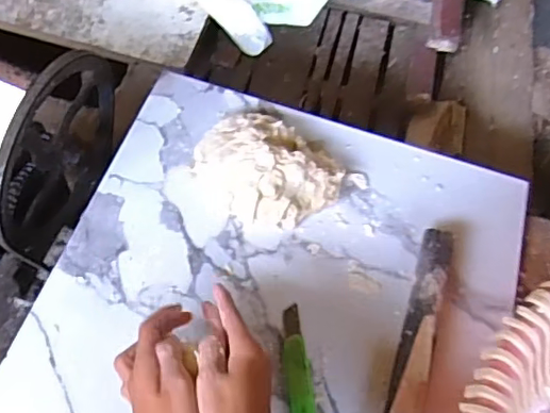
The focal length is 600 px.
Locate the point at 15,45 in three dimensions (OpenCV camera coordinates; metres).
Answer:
(-0.492, -0.304, 1.093)

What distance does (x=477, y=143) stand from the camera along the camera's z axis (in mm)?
1184

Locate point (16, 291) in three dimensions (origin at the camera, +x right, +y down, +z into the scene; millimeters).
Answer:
(-376, 122, 868)

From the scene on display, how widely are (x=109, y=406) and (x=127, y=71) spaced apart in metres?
0.672

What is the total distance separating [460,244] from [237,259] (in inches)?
10.16

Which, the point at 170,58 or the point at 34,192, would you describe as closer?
the point at 34,192

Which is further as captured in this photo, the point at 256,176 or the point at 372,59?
the point at 372,59

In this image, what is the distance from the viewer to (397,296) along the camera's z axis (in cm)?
70.0

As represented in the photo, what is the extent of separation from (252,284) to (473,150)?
687mm

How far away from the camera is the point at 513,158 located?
42.83 inches

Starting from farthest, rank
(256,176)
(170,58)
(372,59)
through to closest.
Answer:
1. (372,59)
2. (170,58)
3. (256,176)

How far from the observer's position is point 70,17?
3.635 feet

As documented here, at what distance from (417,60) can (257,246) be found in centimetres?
75.9

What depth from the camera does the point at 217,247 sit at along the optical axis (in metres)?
0.701

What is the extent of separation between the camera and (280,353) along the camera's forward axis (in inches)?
25.73

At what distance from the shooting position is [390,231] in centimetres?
73.0

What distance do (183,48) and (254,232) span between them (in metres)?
0.530

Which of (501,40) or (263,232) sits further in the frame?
(501,40)

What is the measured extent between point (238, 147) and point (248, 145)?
1.4 cm

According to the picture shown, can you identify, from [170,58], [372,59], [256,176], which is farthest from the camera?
[372,59]

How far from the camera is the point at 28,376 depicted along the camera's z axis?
2.030 ft

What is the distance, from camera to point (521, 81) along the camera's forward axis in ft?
3.838

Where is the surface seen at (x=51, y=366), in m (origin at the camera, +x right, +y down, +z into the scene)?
(-0.231, 0.164, 0.624)
